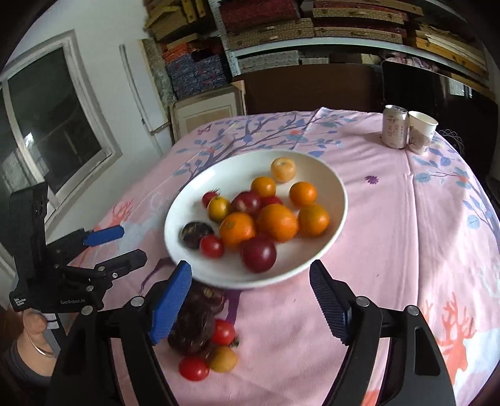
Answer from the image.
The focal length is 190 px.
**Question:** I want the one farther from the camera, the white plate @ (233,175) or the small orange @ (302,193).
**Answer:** the white plate

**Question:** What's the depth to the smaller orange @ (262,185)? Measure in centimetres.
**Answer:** approx. 26.2cm

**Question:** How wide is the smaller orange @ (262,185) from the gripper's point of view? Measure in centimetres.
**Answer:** approx. 3.5cm

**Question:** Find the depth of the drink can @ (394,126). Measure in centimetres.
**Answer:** approx. 29.1cm

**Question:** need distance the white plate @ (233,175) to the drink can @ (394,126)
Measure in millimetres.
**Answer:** approx. 357mm

